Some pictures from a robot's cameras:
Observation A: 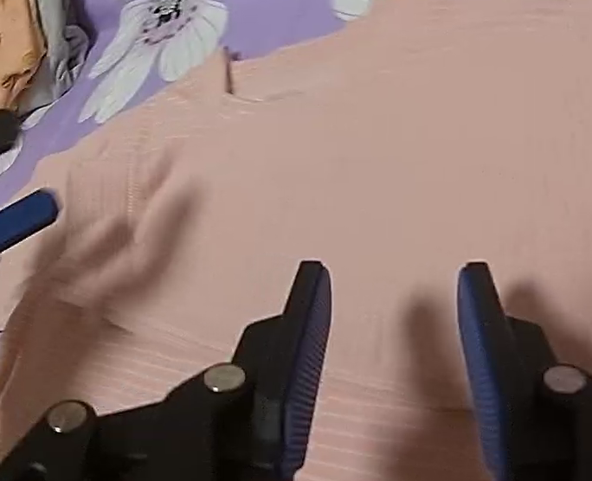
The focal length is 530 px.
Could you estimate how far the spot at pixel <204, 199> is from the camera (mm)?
248
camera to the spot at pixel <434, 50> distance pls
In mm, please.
206
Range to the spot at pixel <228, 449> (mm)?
79
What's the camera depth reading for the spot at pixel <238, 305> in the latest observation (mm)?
202
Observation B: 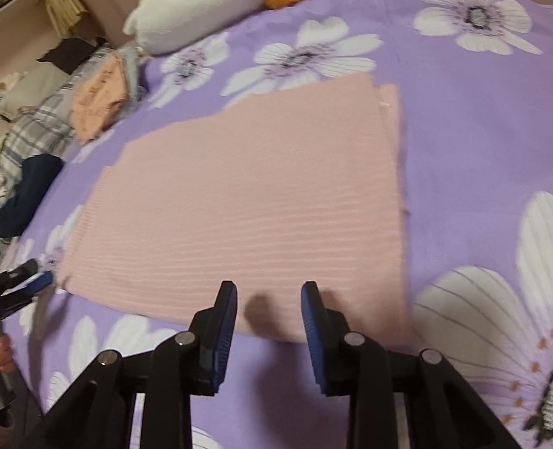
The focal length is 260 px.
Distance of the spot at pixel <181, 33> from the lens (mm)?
424
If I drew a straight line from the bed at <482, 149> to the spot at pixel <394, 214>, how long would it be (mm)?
93
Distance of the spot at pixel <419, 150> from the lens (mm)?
162
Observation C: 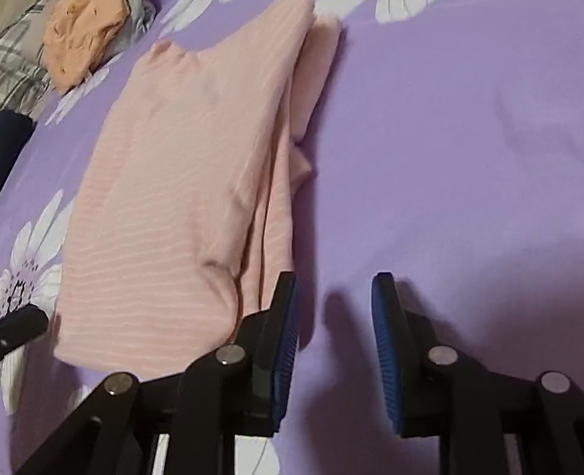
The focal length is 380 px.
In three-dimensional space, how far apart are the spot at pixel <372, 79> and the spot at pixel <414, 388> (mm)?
159
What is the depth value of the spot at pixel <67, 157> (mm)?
393
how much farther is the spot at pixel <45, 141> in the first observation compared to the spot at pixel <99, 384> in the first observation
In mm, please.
215
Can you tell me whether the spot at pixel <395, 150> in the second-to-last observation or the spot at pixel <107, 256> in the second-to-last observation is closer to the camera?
spot at pixel <395, 150> in the second-to-last observation
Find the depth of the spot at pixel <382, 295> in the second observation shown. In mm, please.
122
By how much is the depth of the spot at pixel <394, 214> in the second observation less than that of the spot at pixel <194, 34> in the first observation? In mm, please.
220
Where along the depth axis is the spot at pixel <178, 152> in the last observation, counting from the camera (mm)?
188
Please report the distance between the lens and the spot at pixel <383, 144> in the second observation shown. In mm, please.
171
